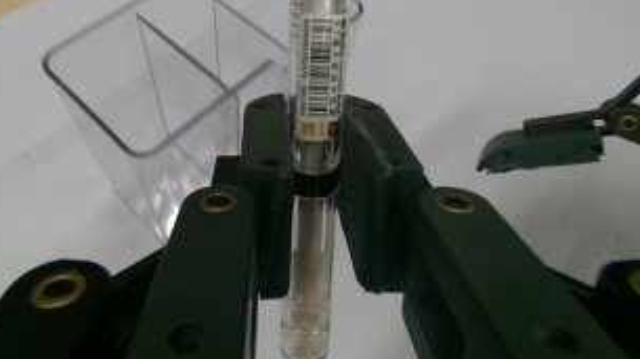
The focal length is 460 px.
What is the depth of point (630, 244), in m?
0.25
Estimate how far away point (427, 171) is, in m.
0.26
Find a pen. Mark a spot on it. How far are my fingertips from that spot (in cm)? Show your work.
Where the fingertips would meet: pixel (319, 138), depth ≈ 11.2 cm
Pen: pixel (317, 72), depth ≈ 9.7 cm
Forward = object depth − fingertip depth = 9.7 − 11.2 = -1.5 cm
Right of the fingertips ≈ -0.2 cm
Down from the fingertips ≈ -1.4 cm
Total distance = √(forward² + right² + down²) = √((-1.5)² + (-0.2)² + (-1.4)²) = 2.1 cm
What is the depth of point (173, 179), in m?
0.17
